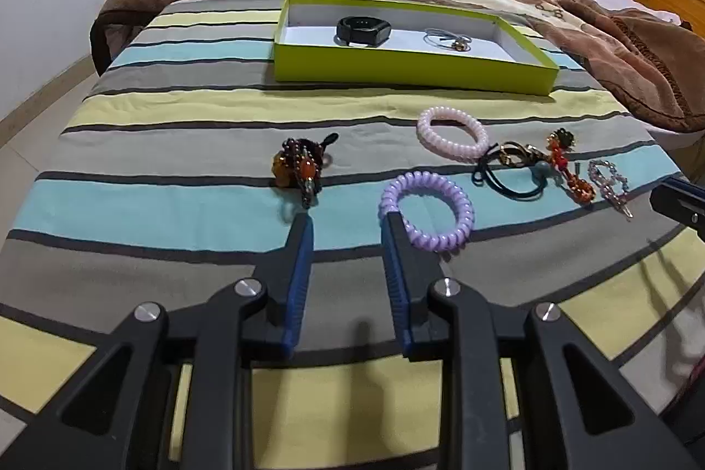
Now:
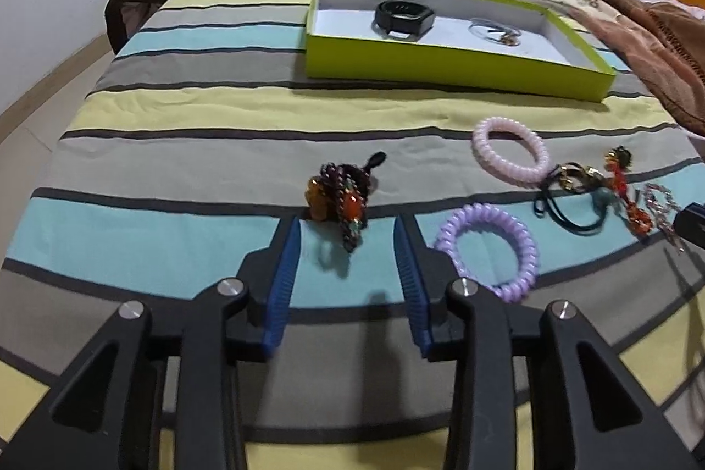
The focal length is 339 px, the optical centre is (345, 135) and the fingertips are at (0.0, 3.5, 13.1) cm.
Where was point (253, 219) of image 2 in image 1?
[229, 187]
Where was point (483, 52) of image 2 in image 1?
[427, 54]
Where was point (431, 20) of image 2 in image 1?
[387, 31]
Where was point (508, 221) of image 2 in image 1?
[445, 185]
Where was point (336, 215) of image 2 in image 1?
[297, 182]
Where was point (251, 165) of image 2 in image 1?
[228, 148]
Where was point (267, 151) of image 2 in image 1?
[241, 137]
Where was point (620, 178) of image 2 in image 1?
[559, 154]
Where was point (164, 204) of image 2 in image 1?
[155, 179]
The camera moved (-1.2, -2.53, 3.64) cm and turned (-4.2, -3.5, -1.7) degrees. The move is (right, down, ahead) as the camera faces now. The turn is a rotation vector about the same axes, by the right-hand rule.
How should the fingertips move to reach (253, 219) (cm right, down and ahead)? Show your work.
In image 1: (229, 187)
Lens distortion: small
Without the rotation = (229, 187) rotated by (4.2, 3.5, 1.7) degrees = (251, 158)
Shift in y = 158 - 219 = -61 px
Pixels from centre = 158 - 135 = 23 px
Depth = (focal length * move down - pixels from centre * move ahead) / shift = (339 * (-2.53) - 23 * 3.64) / (-61) = (-857.67 - 83.72) / (-61) = -941.39 / (-61) = 15.4 cm
Right of the camera: about -4.4 cm
Down from the camera: about 4.0 cm
From the fingertips = (right, down, depth) - fingertips = (-4.4, 4.0, 15.4) - (0.0, 3.5, 13.1) = (-4.4, 0.5, 2.3) cm
Between the fingers? no
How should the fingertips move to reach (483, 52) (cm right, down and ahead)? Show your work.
In image 1: (427, 54)
Lens distortion: too large to triangulate
Depth: about 22.3 cm
Right of the camera: about 9.9 cm
Down from the camera: about -6.0 cm
From the fingertips = (right, down, depth) - fingertips = (9.9, -6.0, 22.3) - (0.0, 3.5, 13.1) = (9.9, -9.5, 9.2) cm
Between the fingers? no
